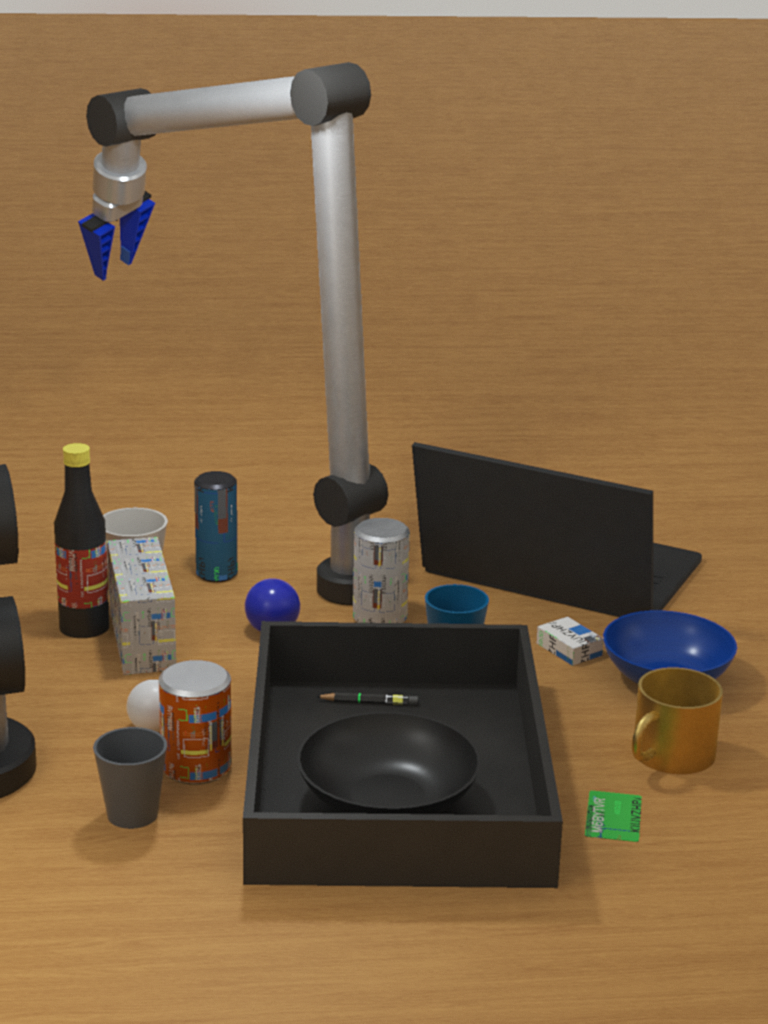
The can at (196, 721) is roughly 0.07 m across.
The camera is separated from the box at (141, 605) by 2.15 m.
Along its longest axis, the laptop measures 0.38 m.
Measured end to end, the can at (196, 721) is approximately 0.13 m.
